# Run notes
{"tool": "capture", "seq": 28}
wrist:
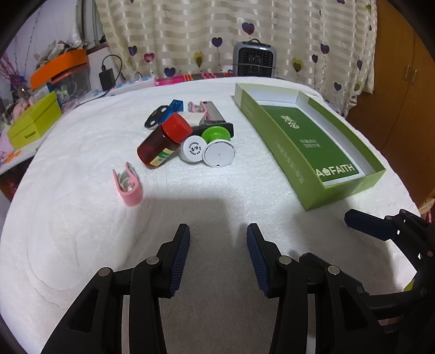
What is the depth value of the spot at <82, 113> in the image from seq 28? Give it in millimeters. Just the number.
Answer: 282
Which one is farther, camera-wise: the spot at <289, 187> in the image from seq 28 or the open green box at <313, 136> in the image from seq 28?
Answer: open green box at <313, 136> in the image from seq 28
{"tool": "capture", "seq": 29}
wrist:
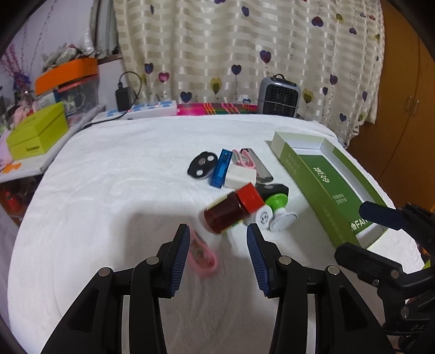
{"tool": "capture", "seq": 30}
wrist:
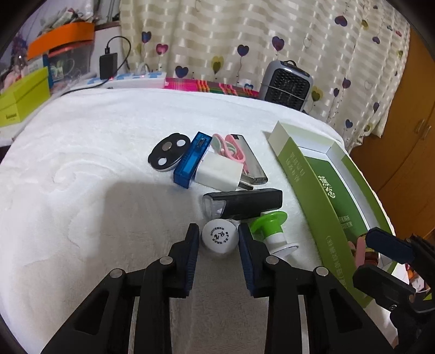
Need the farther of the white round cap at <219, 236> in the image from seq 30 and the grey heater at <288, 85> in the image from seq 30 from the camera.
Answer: grey heater
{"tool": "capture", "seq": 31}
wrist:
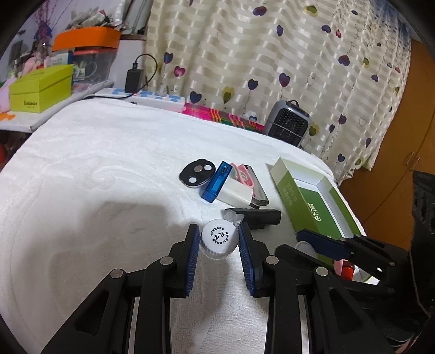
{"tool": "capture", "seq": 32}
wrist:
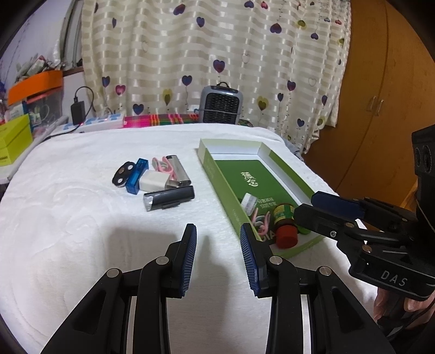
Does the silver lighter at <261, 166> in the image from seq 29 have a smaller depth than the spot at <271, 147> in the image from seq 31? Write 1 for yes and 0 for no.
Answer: 1
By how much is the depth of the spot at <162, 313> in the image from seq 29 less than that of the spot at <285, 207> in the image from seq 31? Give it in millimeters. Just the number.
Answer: 135
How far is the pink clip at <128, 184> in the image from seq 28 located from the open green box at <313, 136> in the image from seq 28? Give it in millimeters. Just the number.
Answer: 255
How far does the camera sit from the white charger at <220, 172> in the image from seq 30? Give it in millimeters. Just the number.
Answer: 147
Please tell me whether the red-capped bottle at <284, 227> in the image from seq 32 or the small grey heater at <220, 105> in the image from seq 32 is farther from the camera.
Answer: small grey heater
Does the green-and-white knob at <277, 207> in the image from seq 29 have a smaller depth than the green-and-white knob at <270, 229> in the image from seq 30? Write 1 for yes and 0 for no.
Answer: 0
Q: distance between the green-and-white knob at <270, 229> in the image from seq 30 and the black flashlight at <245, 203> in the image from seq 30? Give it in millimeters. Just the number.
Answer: 28
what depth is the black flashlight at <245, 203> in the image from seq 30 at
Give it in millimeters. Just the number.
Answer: 127
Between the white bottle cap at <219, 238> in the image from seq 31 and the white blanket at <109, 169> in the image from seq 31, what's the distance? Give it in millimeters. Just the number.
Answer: 160
